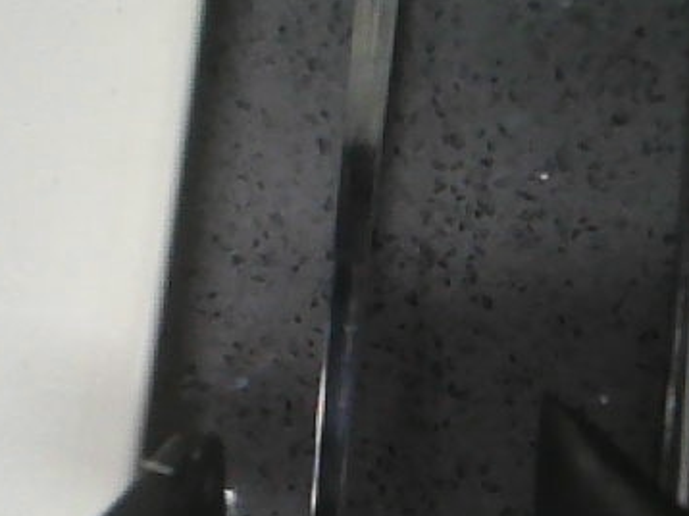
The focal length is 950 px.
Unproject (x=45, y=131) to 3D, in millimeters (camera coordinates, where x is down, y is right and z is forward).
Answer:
(-24, -57, 181)

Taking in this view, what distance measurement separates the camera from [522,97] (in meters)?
0.181

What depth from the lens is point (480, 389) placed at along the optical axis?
18.0 centimetres

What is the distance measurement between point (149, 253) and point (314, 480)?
0.053 metres

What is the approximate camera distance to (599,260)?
0.180m

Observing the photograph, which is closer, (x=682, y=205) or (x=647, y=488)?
(x=647, y=488)

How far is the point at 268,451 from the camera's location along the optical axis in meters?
0.181

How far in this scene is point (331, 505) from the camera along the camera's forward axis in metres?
0.180

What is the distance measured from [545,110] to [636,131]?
1.8cm

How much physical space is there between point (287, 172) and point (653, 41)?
7.4cm

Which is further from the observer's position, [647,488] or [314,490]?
[314,490]

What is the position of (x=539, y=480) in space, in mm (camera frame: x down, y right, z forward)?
(23, 21, 100)

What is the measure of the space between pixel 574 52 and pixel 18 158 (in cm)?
10.8

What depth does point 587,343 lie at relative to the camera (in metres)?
0.179

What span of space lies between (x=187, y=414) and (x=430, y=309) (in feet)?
0.165

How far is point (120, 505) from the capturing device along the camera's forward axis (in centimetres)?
9.5

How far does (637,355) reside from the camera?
179 mm

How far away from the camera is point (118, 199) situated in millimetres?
180

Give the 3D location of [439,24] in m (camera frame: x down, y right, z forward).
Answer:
(-0.045, 0.018, 0.182)

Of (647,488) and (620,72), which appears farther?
(620,72)

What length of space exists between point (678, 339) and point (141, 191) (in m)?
0.105
